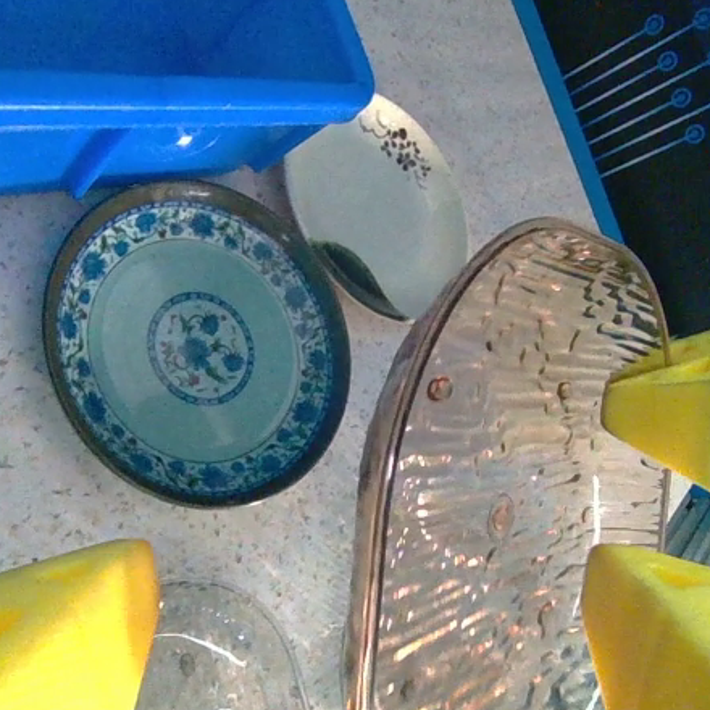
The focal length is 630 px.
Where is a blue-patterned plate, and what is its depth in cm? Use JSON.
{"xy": [196, 338], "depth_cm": 29.0}
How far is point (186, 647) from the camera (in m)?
0.257
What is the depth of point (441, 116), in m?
0.472
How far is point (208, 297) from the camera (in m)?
0.299
